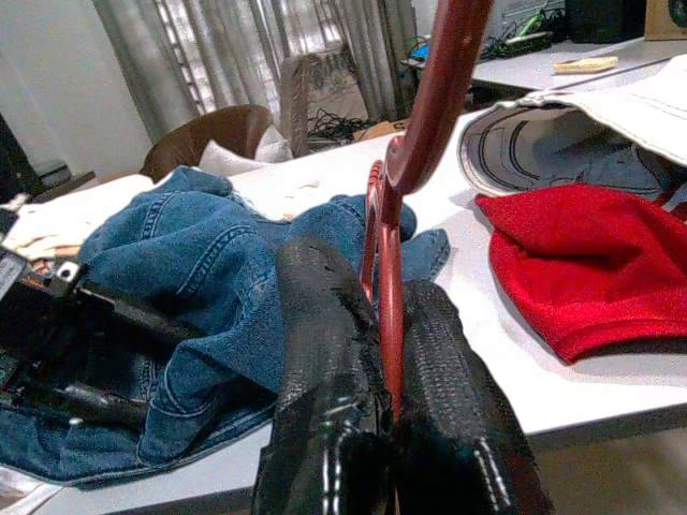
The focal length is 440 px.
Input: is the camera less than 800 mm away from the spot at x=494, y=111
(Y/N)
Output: Y.
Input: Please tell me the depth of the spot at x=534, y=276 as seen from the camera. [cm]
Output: 29.4 cm.
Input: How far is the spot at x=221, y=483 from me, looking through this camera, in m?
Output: 0.218 m.
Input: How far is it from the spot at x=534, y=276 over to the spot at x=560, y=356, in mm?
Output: 75 mm.
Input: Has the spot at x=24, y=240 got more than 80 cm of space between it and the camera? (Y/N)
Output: N.
